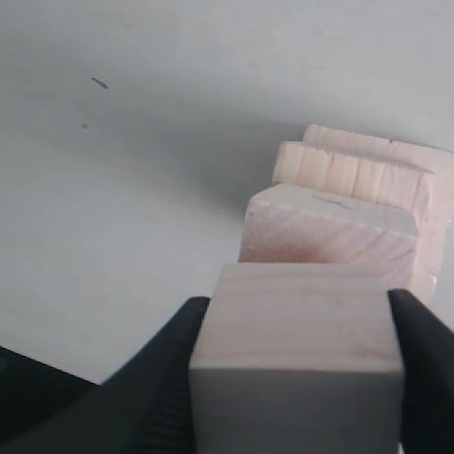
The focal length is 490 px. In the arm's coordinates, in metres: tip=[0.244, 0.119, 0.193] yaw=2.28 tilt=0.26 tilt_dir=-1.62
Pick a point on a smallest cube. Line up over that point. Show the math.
Smallest cube: at (297, 368)
Going straight down, the gripper lands at: (296, 333)
Gap right in the image ≈ 0.003 m
Gap up in the image ≈ 0.004 m
Image right, in the arm's axes = (cos(yaw), sin(yaw)) = (cos(2.28), sin(2.28)) = (-0.651, 0.759)
Image up, in the arm's axes = (-sin(yaw), cos(yaw)) = (-0.759, -0.651)
Move = gap right × image right + gap up × image up = 0.003 × (-0.651, 0.759) + 0.004 × (-0.759, -0.651) = (-0.005, 0.000) m
Goal = tip + move = (0.244, 0.119) + (-0.005, 0.000) = (0.239, 0.119) m
Length of the move = √((-0.005)² + 0.000²) = 0.005 m
Lined up before the move (within 0.02 m)? 0.005 < 0.02, so yes
